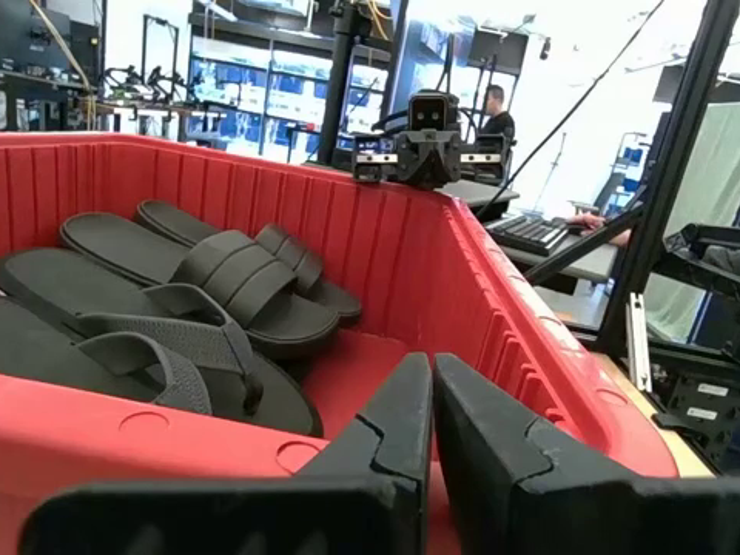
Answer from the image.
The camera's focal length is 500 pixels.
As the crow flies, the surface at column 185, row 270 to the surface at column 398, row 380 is 38.4 cm.
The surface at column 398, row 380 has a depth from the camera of 9.0 cm.
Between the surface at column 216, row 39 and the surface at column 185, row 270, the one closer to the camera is the surface at column 185, row 270.
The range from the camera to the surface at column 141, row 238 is 49.8 cm.
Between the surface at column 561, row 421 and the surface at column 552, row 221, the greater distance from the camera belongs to the surface at column 552, row 221.
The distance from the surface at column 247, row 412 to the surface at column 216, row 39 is 616.2 cm.
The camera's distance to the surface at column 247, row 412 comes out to 34.9 cm.
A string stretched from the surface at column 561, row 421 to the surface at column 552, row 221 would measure 148.8 cm.
